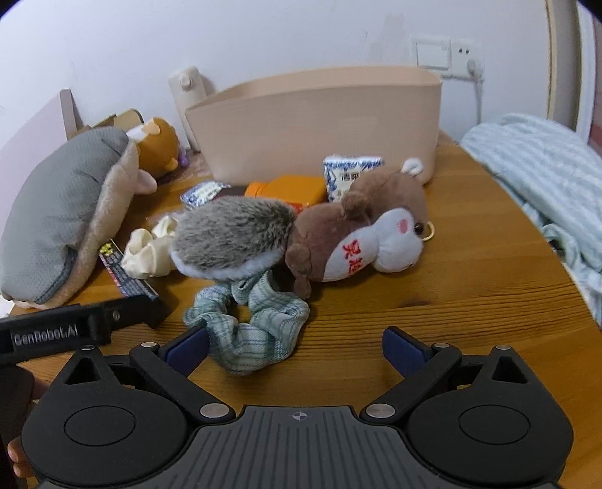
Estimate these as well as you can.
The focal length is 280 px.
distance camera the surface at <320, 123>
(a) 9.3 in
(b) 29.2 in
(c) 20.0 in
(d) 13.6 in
(a)
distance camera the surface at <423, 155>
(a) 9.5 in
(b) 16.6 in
(a)
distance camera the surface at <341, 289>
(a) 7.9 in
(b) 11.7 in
(a)
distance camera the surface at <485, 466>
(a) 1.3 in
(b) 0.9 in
(a)
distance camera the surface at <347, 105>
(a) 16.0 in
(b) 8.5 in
(b)
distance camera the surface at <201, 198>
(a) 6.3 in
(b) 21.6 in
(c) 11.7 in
(c)
